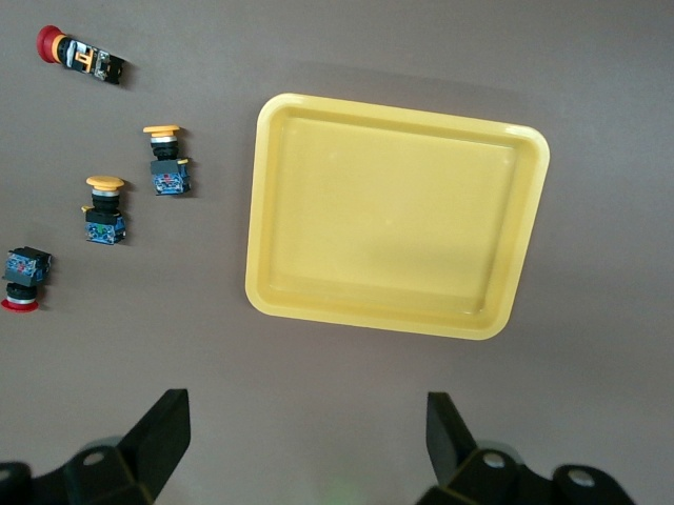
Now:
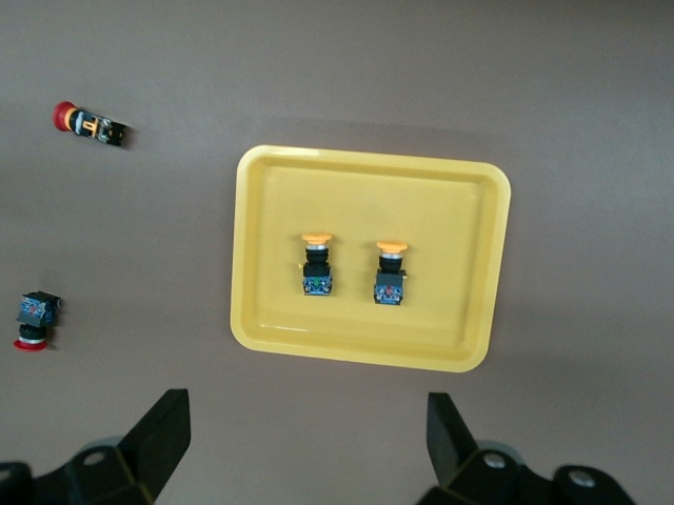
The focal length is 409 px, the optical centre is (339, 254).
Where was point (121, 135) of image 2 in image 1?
[119, 71]
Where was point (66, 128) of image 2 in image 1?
[54, 60]
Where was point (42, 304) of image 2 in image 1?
[32, 262]
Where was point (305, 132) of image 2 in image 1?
[333, 80]
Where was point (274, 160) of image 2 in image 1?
[298, 111]
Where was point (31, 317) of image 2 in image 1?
[19, 275]
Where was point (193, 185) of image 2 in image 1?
[203, 134]
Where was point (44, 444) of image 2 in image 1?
[38, 406]
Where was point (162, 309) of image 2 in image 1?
[167, 270]
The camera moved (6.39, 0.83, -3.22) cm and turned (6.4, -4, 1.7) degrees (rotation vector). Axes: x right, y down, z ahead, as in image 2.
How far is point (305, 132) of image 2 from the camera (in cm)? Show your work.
In image 1: (333, 80)
Lens distortion: small
With the camera's turn undone = (333, 80) rotated by (-6.4, 4, -1.7) degrees = (357, 131)
Parallax in x = 357 − 305 = 52 px
Pixels from centre = 357 − 339 = 18 px
Depth = (focal length × move right − pixels from centre × move ahead) / parallax = (409 × 6.39 − 18 × (-3.22)) / 52 = (2613.51 − (-57.96)) / 52 = 2671.47 / 52 = 51.4 cm
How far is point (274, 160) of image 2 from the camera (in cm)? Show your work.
In image 1: (298, 111)
Lens distortion: small
With the camera's turn undone = (298, 111) rotated by (-6.4, 4, -1.7) degrees = (324, 162)
Parallax in x = 324 − 274 = 50 px
Pixels from centre = 324 − 339 = -15 px
Depth = (focal length × move right − pixels from centre × move ahead) / parallax = (409 × 6.39 − (-15) × (-3.22)) / 50 = (2613.51 − 48.3) / 50 = 2565.21 / 50 = 51.3 cm
